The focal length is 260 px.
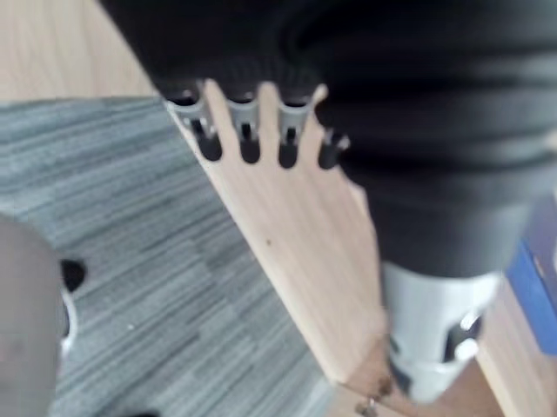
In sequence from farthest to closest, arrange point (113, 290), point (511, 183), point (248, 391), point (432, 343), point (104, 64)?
point (248, 391), point (113, 290), point (104, 64), point (432, 343), point (511, 183)

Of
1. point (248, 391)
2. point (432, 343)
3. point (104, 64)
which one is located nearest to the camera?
point (432, 343)

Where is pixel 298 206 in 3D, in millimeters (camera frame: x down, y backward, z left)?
(-27, -693, -36)

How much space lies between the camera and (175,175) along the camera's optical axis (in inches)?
23.88

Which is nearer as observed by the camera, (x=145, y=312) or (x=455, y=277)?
(x=455, y=277)

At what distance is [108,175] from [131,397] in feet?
1.42

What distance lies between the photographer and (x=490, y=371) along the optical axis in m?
0.32

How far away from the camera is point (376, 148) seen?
1.80 inches

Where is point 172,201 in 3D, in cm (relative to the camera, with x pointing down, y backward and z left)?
(-3.2, -59.2, 25.1)

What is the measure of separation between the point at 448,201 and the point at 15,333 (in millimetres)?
125

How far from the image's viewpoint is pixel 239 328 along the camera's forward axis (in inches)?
24.28

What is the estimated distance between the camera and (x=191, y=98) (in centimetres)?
9.7

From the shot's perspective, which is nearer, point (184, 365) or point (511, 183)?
point (511, 183)

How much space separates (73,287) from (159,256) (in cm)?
15.0

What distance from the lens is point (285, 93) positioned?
2.83 inches

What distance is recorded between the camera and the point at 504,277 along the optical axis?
14.80 inches

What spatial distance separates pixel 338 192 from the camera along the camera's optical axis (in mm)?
772

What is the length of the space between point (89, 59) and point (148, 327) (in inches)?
19.06

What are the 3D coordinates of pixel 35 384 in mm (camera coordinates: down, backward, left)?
(57, -87, 84)

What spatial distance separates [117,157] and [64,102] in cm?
13.7

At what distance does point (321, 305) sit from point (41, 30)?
708 millimetres

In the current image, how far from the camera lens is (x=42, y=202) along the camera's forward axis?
0.48 meters

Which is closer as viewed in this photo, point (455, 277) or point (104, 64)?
point (455, 277)
